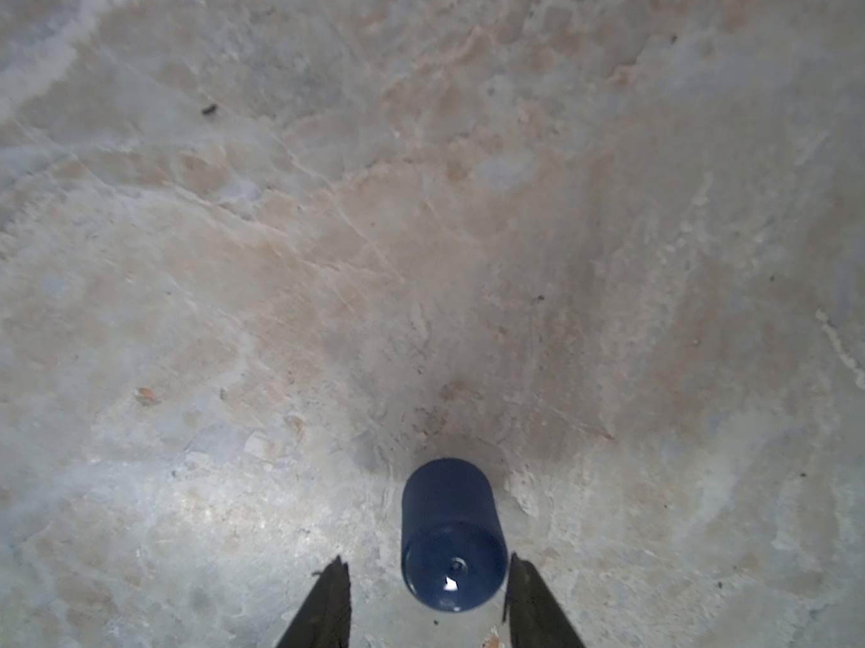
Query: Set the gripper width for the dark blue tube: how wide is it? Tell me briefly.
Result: Just about 0.9 inches.
